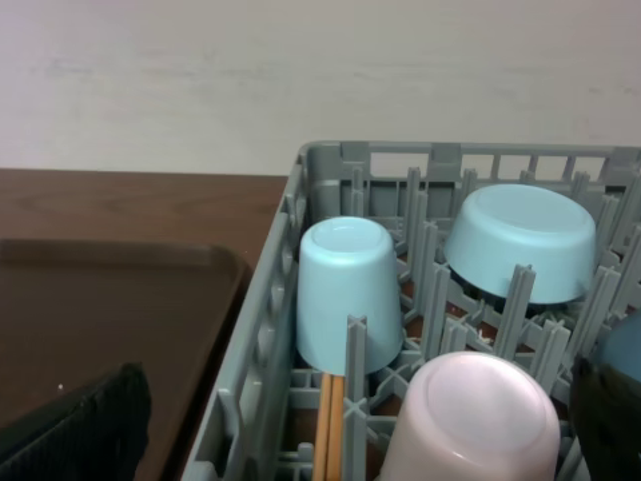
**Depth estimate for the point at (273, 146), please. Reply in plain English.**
The camera is 603 mm from the point at (273, 146).

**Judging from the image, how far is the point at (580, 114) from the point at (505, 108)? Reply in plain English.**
That's roughly 96 mm.

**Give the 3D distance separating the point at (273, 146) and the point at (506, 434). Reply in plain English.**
Around 514 mm.

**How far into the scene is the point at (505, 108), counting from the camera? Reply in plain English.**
Roughly 539 mm.

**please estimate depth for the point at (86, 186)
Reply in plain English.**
That's 604 mm.

